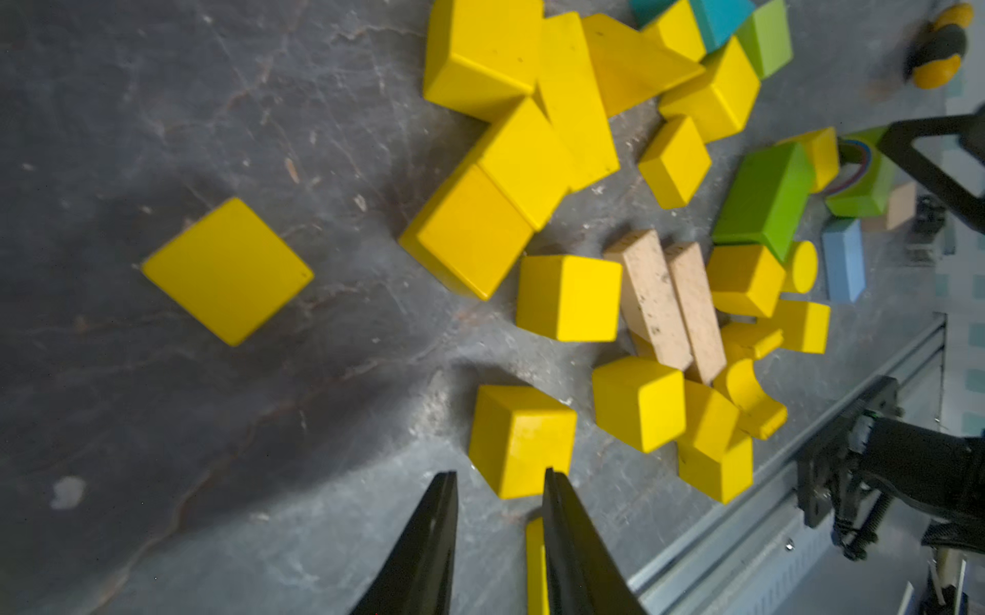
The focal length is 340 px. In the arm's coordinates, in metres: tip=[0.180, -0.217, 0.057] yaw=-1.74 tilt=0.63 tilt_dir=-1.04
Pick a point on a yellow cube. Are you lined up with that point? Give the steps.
Yellow cube: at (521, 439)
Going straight down, the gripper lands at: (440, 427)
Error right in the picture ≈ 0.019 m
Error up in the picture ≈ 0.003 m
Picture right, in the arm's axes = (cos(yaw), sin(yaw)) = (cos(-1.74), sin(-1.74)) = (-0.168, -0.986)
Picture up, in the arm's axes = (-sin(yaw), cos(yaw)) = (0.986, -0.168)
Move = error right * picture right + error up * picture up = 0.019 * (-0.168, -0.986) + 0.003 * (0.986, -0.168) = (0.000, -0.019) m
New position = tip + move = (0.180, -0.217) + (0.000, -0.019) = (0.180, -0.236) m
Distance to move = sqrt(0.000^2 + (-0.019)^2) = 0.019 m
Lined up (within 0.02 m)? 0.019 < 0.02, so yes
